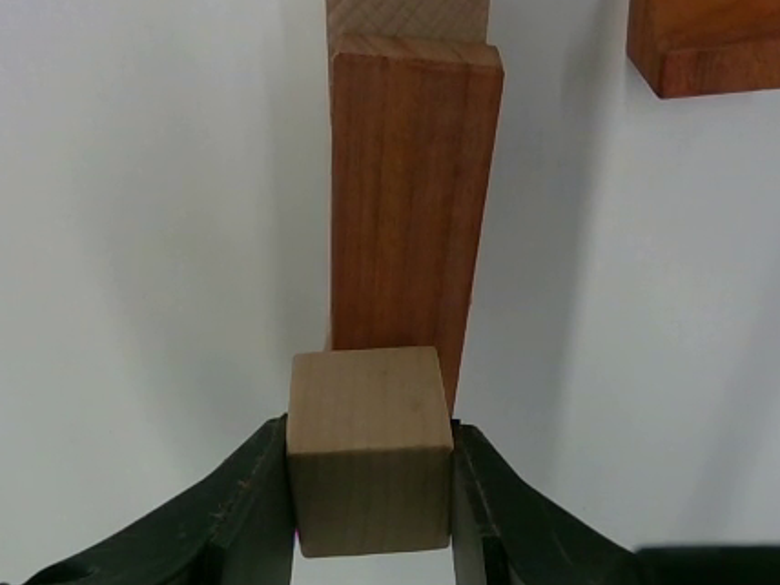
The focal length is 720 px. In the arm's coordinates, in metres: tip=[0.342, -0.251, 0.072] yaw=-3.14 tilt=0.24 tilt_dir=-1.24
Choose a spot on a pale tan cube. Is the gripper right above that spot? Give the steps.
Pale tan cube: at (370, 440)
Spot straight below the gripper: (375, 439)
Offset right in the image: about 0.001 m
Offset up in the image: about 0.013 m
Image right, in the arm's axes = (cos(yaw), sin(yaw)) = (cos(-3.14), sin(-3.14)) = (-1.000, -0.002)
Image up, in the arm's axes = (-sin(yaw), cos(yaw)) = (0.002, -1.000)
Move = offset right * image right + offset up * image up = 0.001 * (-1.000, -0.002) + 0.013 * (0.002, -1.000) = (-0.001, -0.013) m
Goal = tip + move = (0.342, -0.251) + (-0.001, -0.013) = (0.341, -0.264) m
Distance to move = sqrt((-0.001)^2 + (-0.013)^2) = 0.013 m
Lined up (within 0.02 m)? 0.013 < 0.02, so yes
